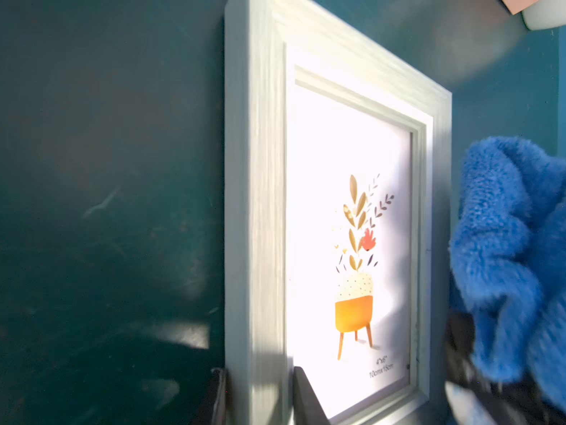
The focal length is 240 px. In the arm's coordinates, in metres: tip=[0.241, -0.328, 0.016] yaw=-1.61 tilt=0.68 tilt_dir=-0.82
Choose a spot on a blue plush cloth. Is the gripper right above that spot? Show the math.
Blue plush cloth: at (534, 262)
Spot straight below the gripper: (259, 361)
Error right in the image ≈ 0.096 m
Error up in the image ≈ 0.037 m
Image right, in the arm's axes = (cos(yaw), sin(yaw)) = (cos(-1.61), sin(-1.61)) = (-0.039, -0.999)
Image up, in the arm's axes = (-sin(yaw), cos(yaw)) = (0.999, -0.039)
Move = error right × image right + error up × image up = 0.096 × (-0.039, -0.999) + 0.037 × (0.999, -0.039) = (0.033, -0.097) m
New position = tip + move = (0.241, -0.328) + (0.033, -0.097) = (0.274, -0.425) m
Distance to move = √(0.033² + (-0.097)²) = 0.102 m
Lined up (within 0.02 m)? 0.102 ≥ 0.02, so no
